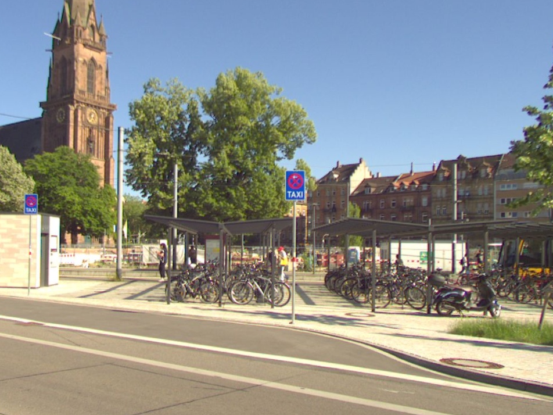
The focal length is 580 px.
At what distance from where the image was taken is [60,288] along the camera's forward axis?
2313cm

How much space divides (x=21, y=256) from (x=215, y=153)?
4921cm

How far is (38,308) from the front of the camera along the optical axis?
14448 millimetres

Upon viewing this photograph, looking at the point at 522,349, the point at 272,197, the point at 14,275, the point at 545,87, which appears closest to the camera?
the point at 522,349

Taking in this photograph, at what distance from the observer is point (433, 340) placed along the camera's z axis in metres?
11.0

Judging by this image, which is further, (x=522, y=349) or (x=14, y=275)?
(x=14, y=275)

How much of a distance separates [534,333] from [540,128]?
3973mm

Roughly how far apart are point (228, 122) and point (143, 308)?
4854 centimetres

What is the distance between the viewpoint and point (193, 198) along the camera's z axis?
5885 cm

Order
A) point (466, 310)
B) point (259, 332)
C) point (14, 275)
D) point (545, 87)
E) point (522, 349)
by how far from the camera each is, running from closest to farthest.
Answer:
point (522, 349)
point (259, 332)
point (545, 87)
point (466, 310)
point (14, 275)

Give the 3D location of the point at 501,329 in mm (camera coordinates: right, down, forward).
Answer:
(4326, 2340, 12169)

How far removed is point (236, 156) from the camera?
59.0 meters

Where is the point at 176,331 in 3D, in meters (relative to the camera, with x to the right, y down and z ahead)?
(-1.96, 2.36, 11.20)

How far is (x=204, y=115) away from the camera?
65534 millimetres

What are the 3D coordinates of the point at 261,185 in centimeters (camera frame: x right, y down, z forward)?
(-164, -212, 5845)

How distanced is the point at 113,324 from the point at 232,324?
8.32 feet

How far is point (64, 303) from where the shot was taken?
15.7 m

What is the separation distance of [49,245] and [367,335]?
15.5 meters

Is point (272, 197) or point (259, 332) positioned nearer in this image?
point (259, 332)

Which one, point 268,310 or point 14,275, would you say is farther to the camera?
point 14,275

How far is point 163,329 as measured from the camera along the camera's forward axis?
11327mm

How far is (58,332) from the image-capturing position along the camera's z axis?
422 inches

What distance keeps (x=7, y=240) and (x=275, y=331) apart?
1387cm
